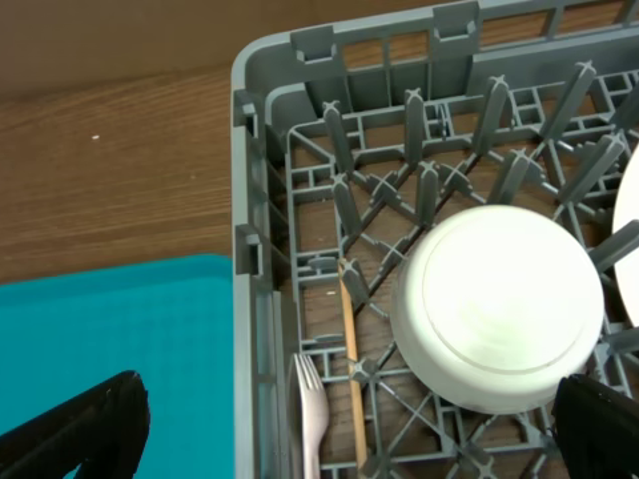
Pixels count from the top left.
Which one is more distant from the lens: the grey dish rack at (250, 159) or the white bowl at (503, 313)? The grey dish rack.
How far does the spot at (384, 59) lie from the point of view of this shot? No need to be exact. 30cm.
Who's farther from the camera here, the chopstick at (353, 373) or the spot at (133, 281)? The spot at (133, 281).
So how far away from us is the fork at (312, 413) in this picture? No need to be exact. 26cm.
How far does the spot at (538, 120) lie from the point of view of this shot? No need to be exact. 33cm.
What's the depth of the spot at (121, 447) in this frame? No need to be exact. 9cm.
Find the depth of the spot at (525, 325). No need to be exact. 20cm.
